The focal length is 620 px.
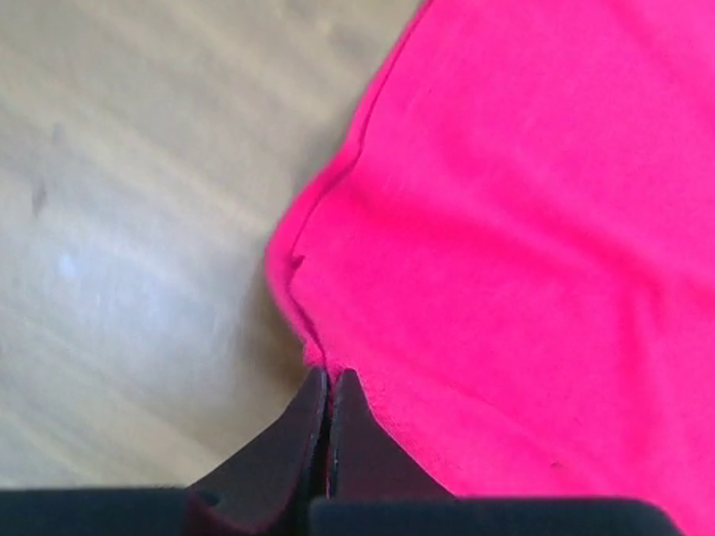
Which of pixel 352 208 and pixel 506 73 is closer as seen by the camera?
pixel 352 208

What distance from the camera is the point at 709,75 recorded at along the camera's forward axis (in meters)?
0.349

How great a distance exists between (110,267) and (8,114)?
0.067 metres

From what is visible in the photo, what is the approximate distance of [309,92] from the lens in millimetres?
273

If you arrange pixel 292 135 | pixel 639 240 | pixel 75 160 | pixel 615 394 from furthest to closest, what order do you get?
1. pixel 639 240
2. pixel 615 394
3. pixel 292 135
4. pixel 75 160

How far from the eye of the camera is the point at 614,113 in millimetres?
323

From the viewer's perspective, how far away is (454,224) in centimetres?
28.0

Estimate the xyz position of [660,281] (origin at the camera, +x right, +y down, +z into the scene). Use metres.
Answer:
(0.153, 0.007, 0.312)

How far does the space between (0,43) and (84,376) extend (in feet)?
0.424

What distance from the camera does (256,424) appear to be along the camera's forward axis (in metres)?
0.239

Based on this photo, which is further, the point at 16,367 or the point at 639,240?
the point at 639,240

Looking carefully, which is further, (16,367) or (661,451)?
(661,451)

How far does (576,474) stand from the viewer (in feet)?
0.904

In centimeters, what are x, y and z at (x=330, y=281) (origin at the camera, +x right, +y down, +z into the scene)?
(-1.1, 0.6, 25.8)

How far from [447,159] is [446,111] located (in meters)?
0.023

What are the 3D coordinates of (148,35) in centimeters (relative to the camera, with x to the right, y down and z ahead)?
(-8.4, -9.3, 25.5)

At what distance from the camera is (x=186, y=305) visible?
0.786ft

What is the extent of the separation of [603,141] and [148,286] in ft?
0.756

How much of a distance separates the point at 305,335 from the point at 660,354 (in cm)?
18.1

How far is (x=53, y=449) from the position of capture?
8.49 inches

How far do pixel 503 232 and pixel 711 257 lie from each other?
0.126 meters

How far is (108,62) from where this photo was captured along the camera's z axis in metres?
0.248

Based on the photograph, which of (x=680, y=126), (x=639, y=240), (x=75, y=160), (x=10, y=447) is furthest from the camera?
(x=680, y=126)
